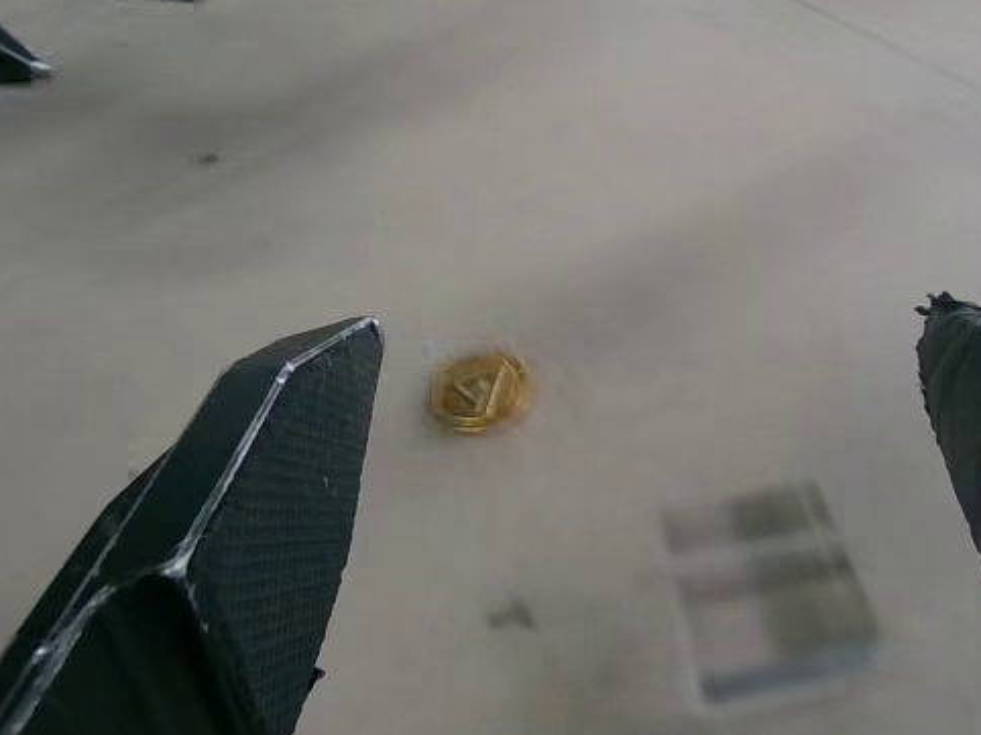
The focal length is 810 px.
### Tell me the distance from the camera to the gold coin located at column 483, row 387. Give it in inches.
7.8

### Looking at the picture, what's the actual width of the gold coin located at column 483, row 387? Give it in inches.
1.0

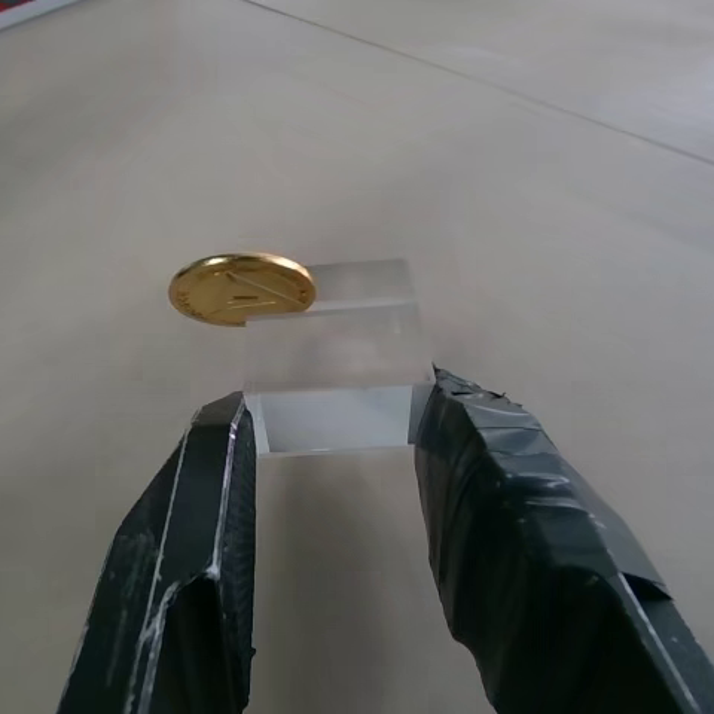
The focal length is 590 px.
### Tell me the distance from the camera to the gold coin located at column 231, row 289. Give it in inches.
4.1

